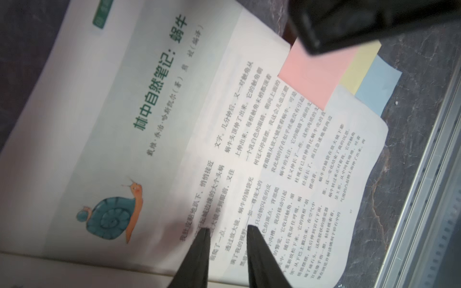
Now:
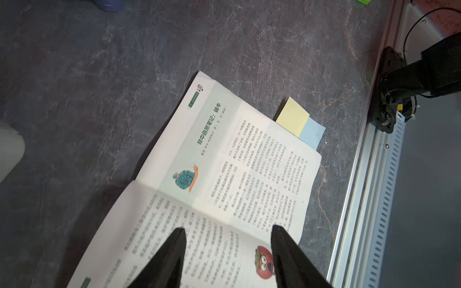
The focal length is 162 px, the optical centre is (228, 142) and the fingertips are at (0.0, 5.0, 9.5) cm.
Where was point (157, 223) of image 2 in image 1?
out of view
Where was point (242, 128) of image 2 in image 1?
[243, 82]
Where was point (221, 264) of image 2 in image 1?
out of view
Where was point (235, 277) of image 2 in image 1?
out of view
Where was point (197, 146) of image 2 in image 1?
[135, 134]
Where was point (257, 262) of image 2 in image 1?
out of view
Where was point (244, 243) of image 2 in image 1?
out of view
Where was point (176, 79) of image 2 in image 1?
out of view
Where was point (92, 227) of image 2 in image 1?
out of view
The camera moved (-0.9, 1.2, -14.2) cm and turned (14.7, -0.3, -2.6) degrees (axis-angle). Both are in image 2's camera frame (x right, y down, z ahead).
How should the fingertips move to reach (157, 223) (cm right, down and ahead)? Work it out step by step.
In image 1: out of view, so can't triangulate
Estimated depth ~ 19.4 cm
Right of the camera ~ -8.6 cm
Down from the camera ~ 9.1 cm
From the fingertips = (right, down, depth) - fingertips = (-8.6, 9.1, 19.4) - (0.0, 5.0, 9.5) = (-8.6, 4.1, 9.9) cm
Would closing now pinch that exact spot? no
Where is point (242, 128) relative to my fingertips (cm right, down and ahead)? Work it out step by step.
In image 1: (243, 82)
Lens distortion: small
With the camera's turn undone = (243, 82) rotated by (-14.7, 0.3, 2.6) degrees = (245, 127)
Parallax in x = 245 - 242 = 3 px, too small to triangulate
Estimated depth ~ 26.3 cm
Right of the camera ~ 2.1 cm
Down from the camera ~ -2.1 cm
From the fingertips = (right, down, depth) - fingertips = (2.1, -2.1, 26.3) - (0.0, 5.0, 9.5) = (2.1, -7.1, 16.8) cm
Would closing now pinch that exact spot? no
